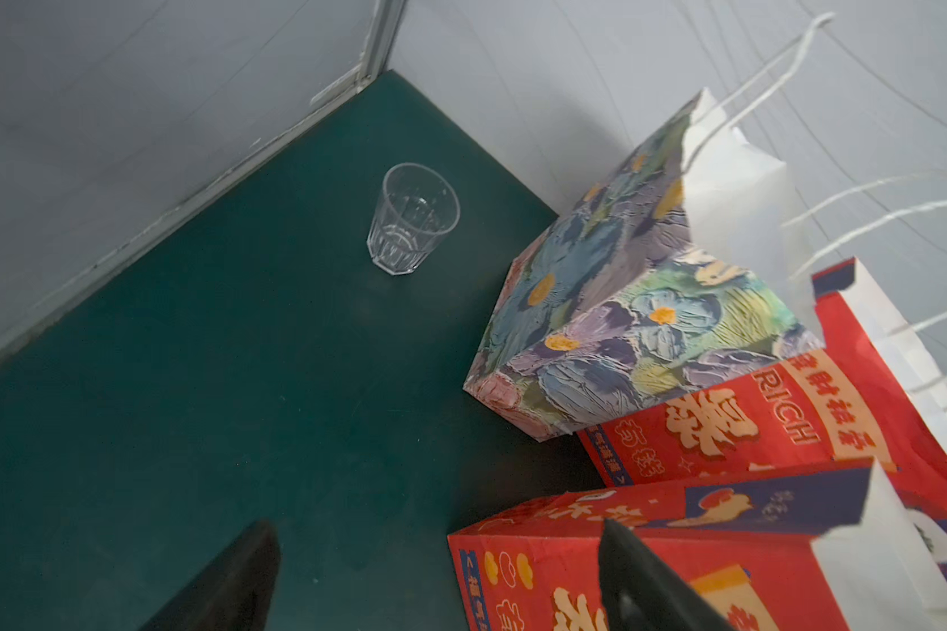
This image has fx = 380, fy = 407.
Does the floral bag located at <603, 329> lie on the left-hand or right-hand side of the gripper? Right.
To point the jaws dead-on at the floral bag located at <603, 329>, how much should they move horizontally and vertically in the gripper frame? 123 millimetres right, then 38 millimetres down.
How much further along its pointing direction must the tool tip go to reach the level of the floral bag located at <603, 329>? Around 186 millimetres.
